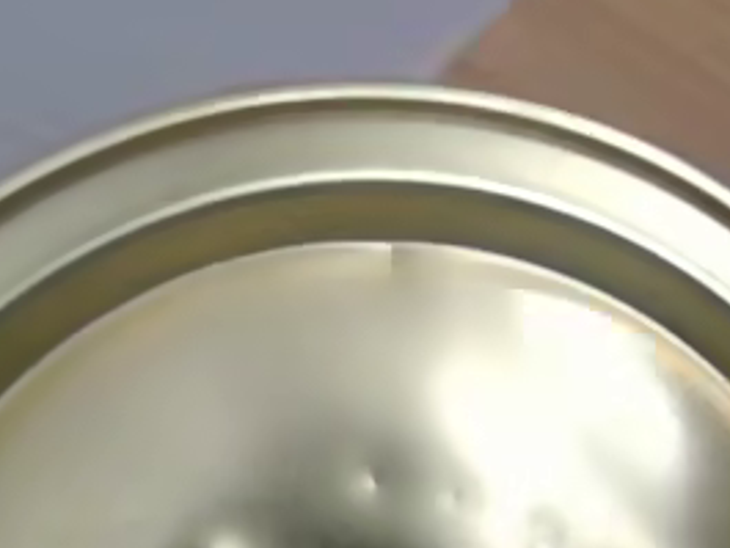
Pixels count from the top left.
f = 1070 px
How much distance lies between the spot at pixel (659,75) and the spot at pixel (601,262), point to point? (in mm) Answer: Roughly 288mm.
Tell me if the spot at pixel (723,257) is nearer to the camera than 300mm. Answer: Yes.
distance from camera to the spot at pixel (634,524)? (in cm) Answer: Roughly 14.4cm.
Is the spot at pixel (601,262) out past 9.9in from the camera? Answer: No.
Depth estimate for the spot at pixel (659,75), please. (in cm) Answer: Roughly 41.4cm.
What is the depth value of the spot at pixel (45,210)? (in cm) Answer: Roughly 15.0cm.
